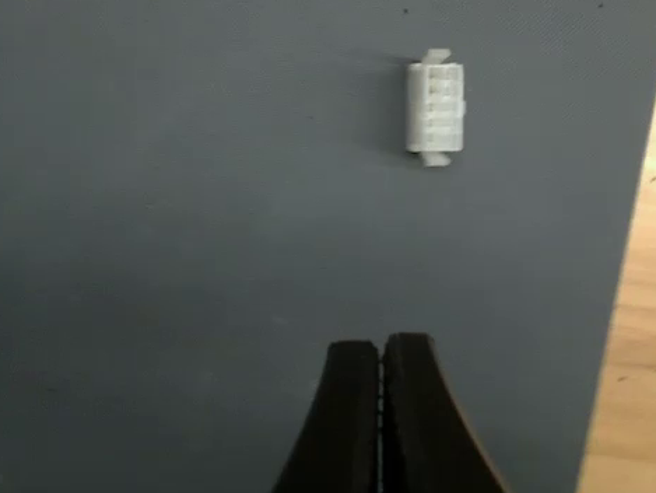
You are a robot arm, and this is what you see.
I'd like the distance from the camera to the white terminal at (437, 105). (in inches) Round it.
9 in
